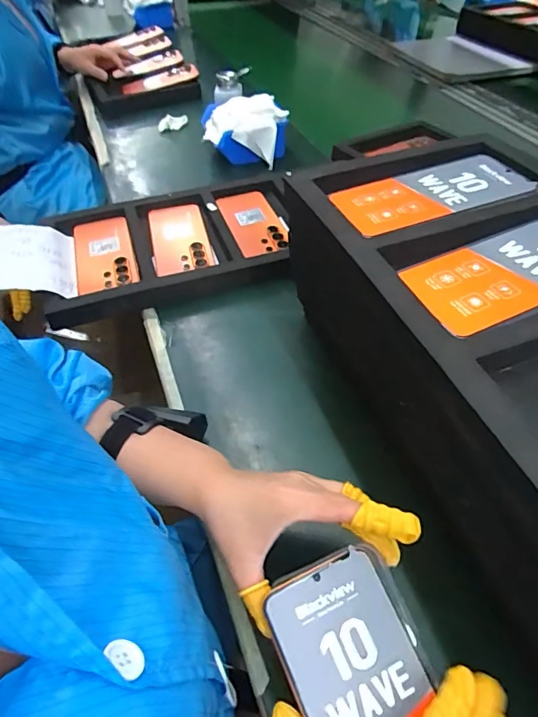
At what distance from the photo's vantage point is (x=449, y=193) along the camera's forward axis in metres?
0.401

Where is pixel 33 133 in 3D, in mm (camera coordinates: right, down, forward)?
(-492, -470, 965)

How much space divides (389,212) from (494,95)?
0.938m

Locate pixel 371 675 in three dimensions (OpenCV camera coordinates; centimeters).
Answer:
(6.1, 18.8, 27.3)

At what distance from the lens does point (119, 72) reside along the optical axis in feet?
3.394

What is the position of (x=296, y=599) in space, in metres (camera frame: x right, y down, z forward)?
(0.017, 0.148, 0.283)

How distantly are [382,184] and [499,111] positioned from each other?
0.863m

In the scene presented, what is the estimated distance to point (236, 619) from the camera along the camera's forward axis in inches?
13.67

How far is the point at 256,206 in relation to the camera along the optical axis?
693 millimetres

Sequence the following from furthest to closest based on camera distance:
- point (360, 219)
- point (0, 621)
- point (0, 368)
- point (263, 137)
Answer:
point (263, 137) > point (360, 219) > point (0, 368) > point (0, 621)

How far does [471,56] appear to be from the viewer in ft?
3.994

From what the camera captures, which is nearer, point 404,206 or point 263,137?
point 404,206

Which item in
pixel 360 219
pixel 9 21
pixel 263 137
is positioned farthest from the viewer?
pixel 9 21

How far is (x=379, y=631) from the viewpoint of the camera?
0.282 metres

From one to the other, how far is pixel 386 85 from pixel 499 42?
36.2cm

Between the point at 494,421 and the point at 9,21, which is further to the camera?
the point at 9,21

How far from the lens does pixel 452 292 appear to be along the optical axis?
31.8cm

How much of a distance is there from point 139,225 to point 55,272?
0.483ft

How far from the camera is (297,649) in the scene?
27.4cm

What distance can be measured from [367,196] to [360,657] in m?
0.348

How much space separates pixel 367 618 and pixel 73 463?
0.660 ft

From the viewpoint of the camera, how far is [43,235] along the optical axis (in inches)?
24.96
